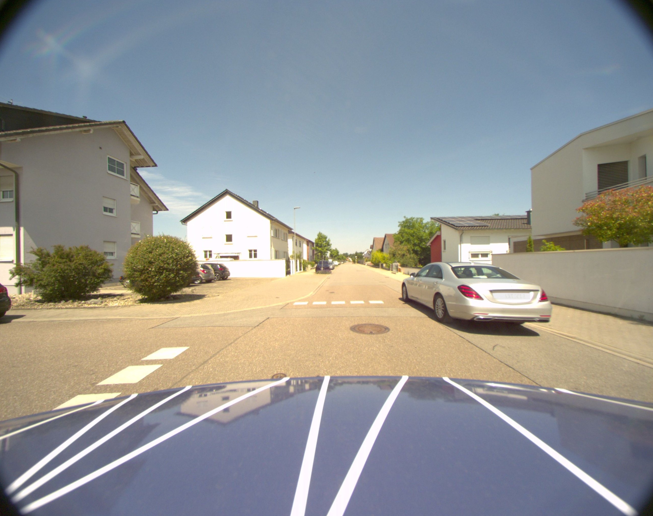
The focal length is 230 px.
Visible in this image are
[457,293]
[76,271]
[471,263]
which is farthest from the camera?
[471,263]

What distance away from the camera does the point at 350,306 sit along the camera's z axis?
866cm

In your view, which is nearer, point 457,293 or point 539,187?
point 457,293

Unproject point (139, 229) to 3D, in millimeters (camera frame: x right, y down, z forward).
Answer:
(-14182, -2168, 17603)

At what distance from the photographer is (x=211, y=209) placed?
28.4 meters

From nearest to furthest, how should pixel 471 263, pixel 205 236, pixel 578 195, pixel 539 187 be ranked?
pixel 578 195 → pixel 539 187 → pixel 471 263 → pixel 205 236

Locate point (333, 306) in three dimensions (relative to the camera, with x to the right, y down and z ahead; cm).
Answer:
(27, 187, 893)

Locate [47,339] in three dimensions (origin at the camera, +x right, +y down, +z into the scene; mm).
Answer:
(-6608, 1934, 5470)

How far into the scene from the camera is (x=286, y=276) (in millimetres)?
23446

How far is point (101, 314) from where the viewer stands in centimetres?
779

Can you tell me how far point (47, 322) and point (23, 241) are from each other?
789 cm

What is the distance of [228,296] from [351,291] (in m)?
6.56

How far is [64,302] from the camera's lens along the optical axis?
9.41 metres

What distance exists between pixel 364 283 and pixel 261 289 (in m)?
7.97

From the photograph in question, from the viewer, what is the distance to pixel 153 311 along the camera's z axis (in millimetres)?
8185

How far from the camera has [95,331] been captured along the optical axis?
6040mm

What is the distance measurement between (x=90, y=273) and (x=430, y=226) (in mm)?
46055

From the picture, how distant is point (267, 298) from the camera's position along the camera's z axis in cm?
1065

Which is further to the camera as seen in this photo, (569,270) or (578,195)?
(578,195)

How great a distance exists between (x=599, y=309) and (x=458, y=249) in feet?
53.6

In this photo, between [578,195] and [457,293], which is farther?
[578,195]

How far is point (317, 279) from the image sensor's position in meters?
21.2

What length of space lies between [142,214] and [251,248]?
35.4ft
